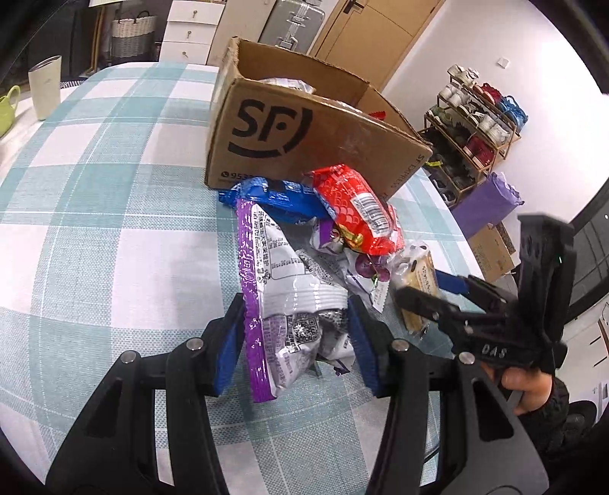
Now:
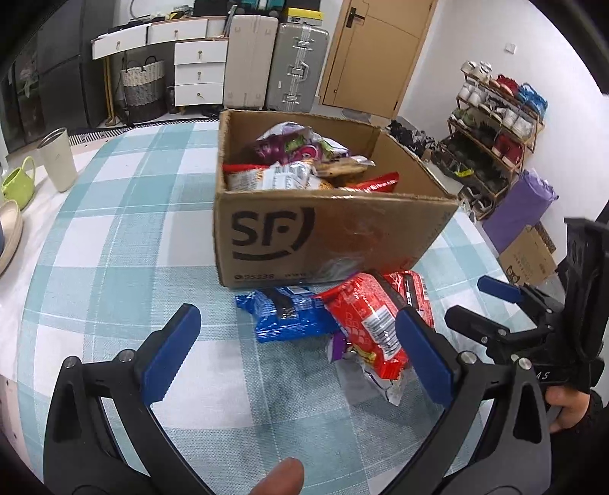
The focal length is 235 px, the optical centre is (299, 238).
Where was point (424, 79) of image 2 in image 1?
[408, 74]
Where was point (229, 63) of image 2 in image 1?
[221, 27]
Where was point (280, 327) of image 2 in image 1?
[270, 197]
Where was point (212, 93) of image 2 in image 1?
[197, 54]
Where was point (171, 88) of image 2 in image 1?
[159, 44]
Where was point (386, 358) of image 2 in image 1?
[375, 236]
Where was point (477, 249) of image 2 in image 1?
[442, 214]
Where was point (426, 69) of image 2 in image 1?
[413, 65]
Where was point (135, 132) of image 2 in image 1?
[128, 65]
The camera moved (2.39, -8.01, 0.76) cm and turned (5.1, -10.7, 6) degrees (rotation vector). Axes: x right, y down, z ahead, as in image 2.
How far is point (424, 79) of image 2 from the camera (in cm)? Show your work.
Match in image 1: (408, 74)
Lens distortion: too large to triangulate
Estimated depth ≈ 214.9 cm
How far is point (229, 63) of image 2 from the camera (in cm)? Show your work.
Match in image 1: (221, 27)
Lens distortion: too large to triangulate
Estimated depth ≈ 129.0 cm
